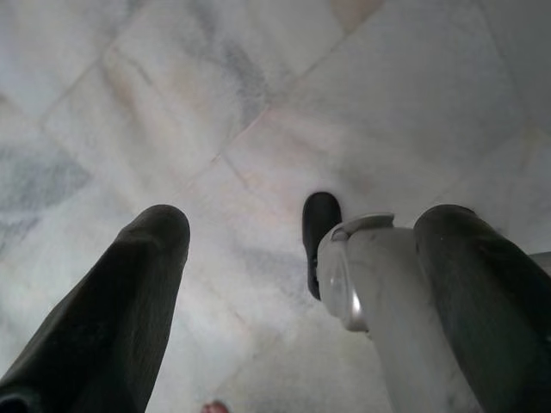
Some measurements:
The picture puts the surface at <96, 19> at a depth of six hundred one millimetres.
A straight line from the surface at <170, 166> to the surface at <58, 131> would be two hundred fourteen millimetres long.
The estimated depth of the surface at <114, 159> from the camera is six hundred twenty-four millimetres.
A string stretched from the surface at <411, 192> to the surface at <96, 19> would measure six hundred twenty-seven millimetres.
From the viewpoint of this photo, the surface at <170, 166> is six hundred twenty-one millimetres away.
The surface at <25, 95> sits six hundred eighteen millimetres from the camera.
